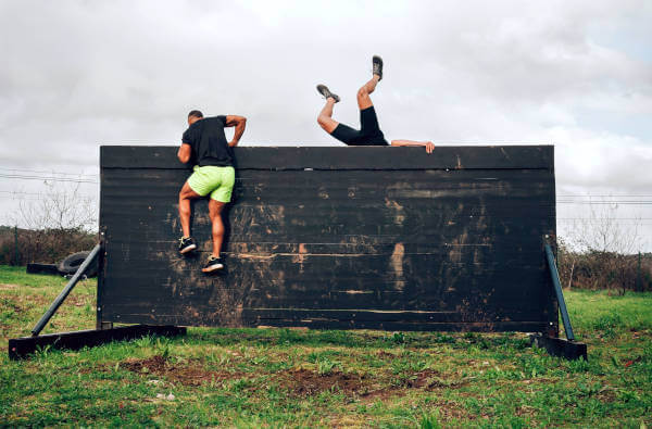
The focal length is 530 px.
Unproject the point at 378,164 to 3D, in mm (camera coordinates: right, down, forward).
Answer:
(568, -539, 5723)

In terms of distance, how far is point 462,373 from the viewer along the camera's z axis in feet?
14.9

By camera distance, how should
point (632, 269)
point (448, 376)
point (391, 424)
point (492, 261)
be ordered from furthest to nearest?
point (632, 269) > point (492, 261) > point (448, 376) > point (391, 424)

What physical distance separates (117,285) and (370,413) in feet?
12.2

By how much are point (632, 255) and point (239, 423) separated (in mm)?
20891

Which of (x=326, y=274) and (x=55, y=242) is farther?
(x=55, y=242)

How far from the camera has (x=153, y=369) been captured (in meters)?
4.61

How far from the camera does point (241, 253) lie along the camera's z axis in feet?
19.0

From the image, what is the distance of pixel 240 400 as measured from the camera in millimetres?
3686

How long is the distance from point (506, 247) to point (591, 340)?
6.57 ft

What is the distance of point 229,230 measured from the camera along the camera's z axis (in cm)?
583

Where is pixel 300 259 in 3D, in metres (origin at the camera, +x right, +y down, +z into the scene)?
(-0.28, 0.48, 5.73)

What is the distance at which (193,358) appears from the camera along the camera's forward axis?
16.8ft

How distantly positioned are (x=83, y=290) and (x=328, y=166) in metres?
8.74

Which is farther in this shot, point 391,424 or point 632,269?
point 632,269

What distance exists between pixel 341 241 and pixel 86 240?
1731cm

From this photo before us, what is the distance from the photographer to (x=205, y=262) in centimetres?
584

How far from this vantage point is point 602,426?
3043 mm

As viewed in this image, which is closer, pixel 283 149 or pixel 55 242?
pixel 283 149

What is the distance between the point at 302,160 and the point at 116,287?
8.38 feet

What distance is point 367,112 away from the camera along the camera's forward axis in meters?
6.20

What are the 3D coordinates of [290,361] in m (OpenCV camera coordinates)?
(-0.34, 1.39, 5.04)

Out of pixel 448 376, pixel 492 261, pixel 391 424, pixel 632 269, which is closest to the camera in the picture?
pixel 391 424
